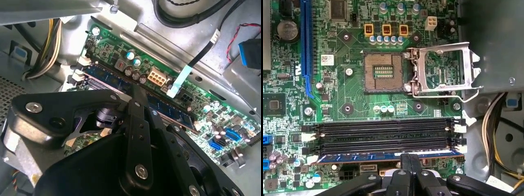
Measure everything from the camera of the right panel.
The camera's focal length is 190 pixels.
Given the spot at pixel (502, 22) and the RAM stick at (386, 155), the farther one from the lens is the RAM stick at (386, 155).
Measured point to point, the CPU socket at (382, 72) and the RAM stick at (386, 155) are 86 mm apart.
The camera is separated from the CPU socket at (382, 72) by 197 mm.
